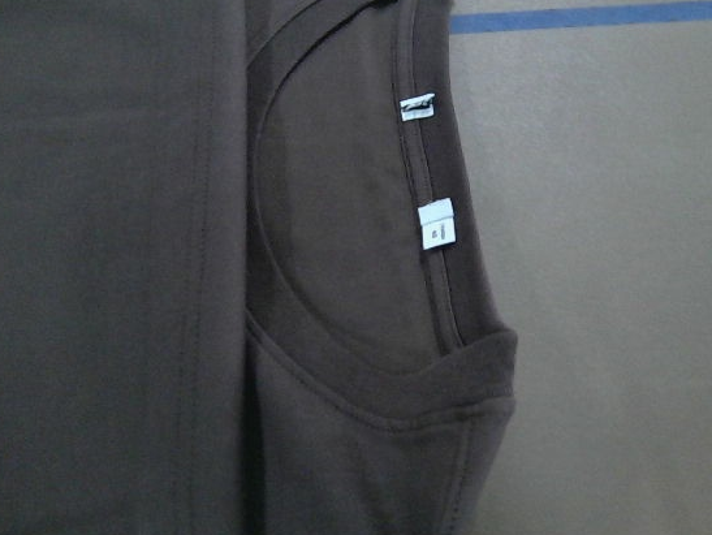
How far off is the spot at x=461, y=376 from whoever took this picture? Tell me briefly. -> I'd say 7.5 inches.
What depth would a depth sensor at the camera report for the spot at x=5, y=483? Tell me briefly. -> Roughly 8.2 inches.
How much is the distance from the spot at x=5, y=483 to the spot at x=257, y=529? Tell me briefly. -> Roughly 3.5 inches.
